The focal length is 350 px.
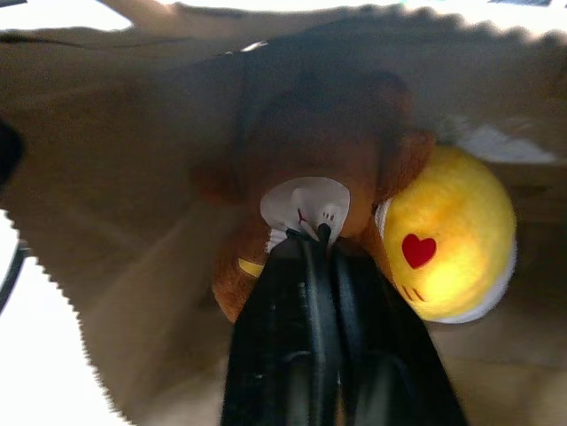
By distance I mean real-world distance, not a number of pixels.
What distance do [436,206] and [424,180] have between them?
1.0cm

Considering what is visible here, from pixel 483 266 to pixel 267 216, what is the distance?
3.95 inches

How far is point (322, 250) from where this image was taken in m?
0.086

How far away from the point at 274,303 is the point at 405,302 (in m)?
0.027

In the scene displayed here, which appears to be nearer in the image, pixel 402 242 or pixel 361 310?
pixel 361 310

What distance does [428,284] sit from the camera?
141mm

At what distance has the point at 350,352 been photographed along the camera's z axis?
6.3 centimetres

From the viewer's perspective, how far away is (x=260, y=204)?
100 mm

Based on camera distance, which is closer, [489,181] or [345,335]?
[345,335]

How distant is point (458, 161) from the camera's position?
0.432 feet

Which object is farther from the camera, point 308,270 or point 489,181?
point 489,181

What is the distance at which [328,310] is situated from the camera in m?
0.066

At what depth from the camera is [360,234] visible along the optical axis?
10.4 centimetres

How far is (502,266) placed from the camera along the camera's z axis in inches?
5.51

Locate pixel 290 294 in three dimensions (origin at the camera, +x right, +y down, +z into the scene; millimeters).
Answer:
(2, 15, 66)

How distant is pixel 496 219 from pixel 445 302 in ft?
0.126

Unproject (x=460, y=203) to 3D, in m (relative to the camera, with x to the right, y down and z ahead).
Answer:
(0.066, -0.004, 0.128)
